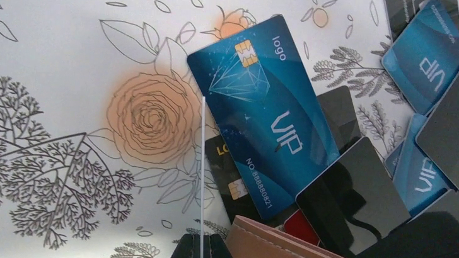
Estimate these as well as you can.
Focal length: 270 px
**Looking at this image, is the blue diamond-print card @ (x=248, y=70) placed to the right or the left of the blue VIP card @ (x=423, y=58)?**
Left

**On screen, relative to the blue diamond-print card @ (x=248, y=70), is the blue logo card @ (x=391, y=160) up or down?**
Down

**How should the blue logo card @ (x=391, y=160) be displaced, using the camera's left/right, up/down and forward/back directions, so that it sits where the blue VIP card @ (x=423, y=58) is? Give it in mm.**
Right 19 millimeters; up 58 millimeters; forward 1 millimeter

